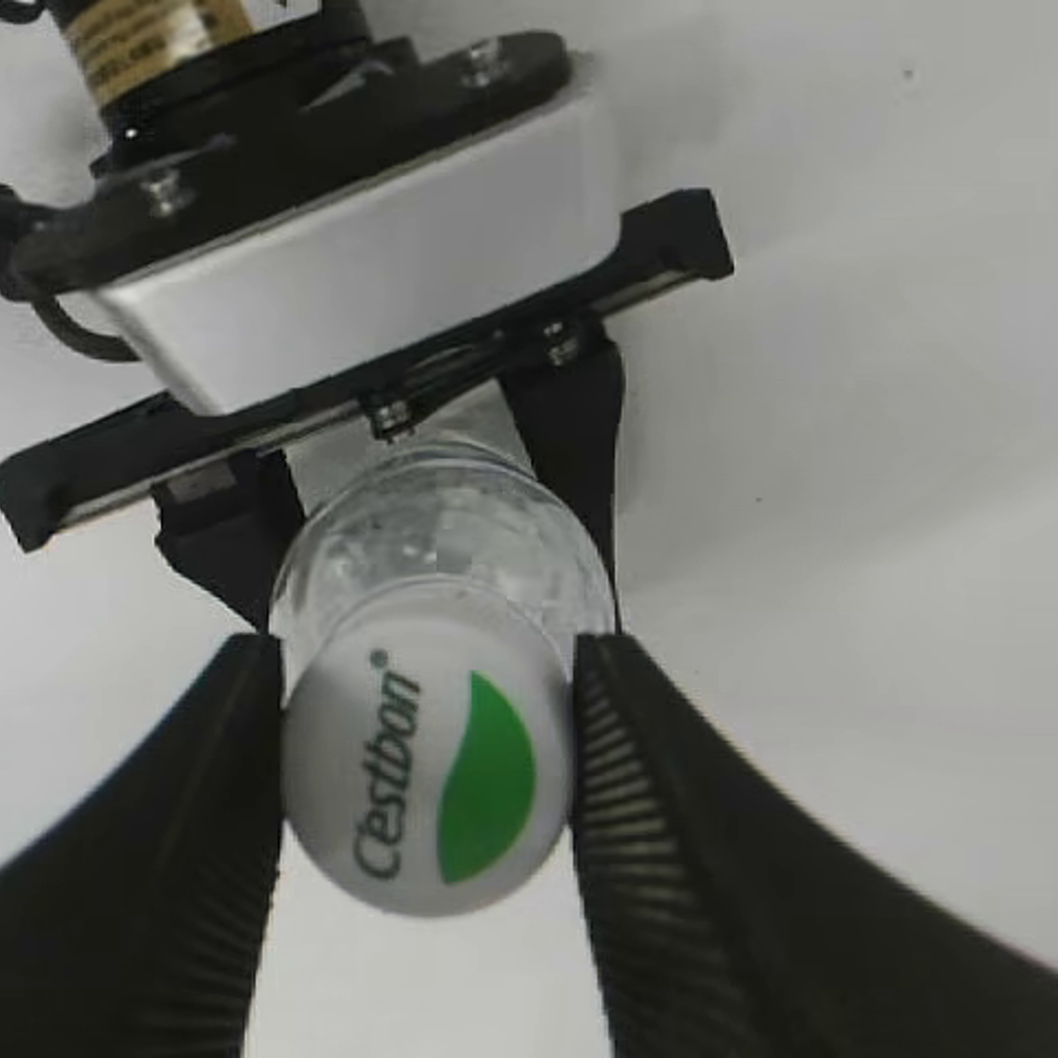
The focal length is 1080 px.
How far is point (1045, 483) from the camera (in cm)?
31.4
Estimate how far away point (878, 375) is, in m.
0.312
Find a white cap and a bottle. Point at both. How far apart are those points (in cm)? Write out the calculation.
White cap: pixel (428, 728), depth ≈ 11.7 cm
Bottle: pixel (439, 594), depth ≈ 12.3 cm
Gap across the image ≈ 1.4 cm
Depth gap = 12.3 - 11.7 = 0.6 cm
Total distance = √(gap across the image² + depth gap²) = √(1.4² + 0.6²) = 1.5 cm
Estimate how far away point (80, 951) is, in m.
0.066
